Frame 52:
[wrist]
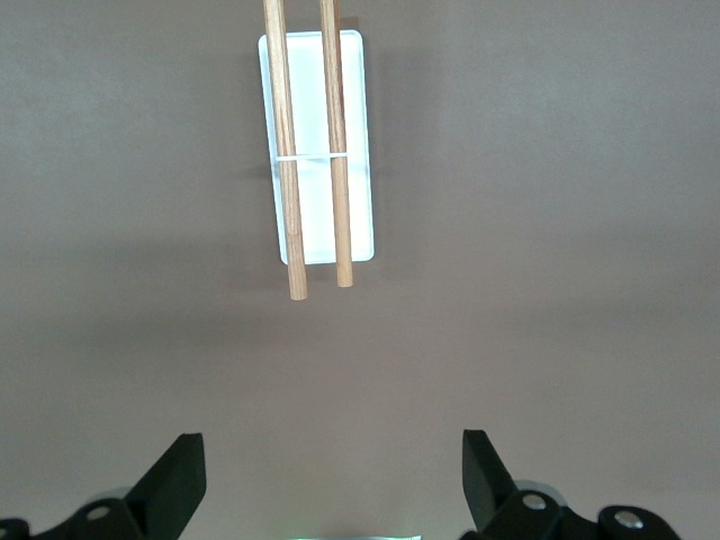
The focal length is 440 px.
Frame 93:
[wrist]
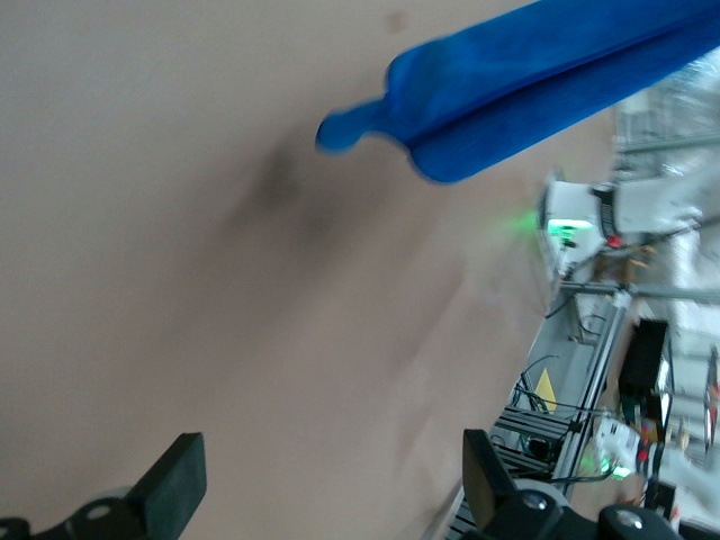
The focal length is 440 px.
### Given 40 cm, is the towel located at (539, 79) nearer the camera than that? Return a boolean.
True

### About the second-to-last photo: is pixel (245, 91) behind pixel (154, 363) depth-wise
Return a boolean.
False

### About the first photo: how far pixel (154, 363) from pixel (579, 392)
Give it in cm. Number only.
54

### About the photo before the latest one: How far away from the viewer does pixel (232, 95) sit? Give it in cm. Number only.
45

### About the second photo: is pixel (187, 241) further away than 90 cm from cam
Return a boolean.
False

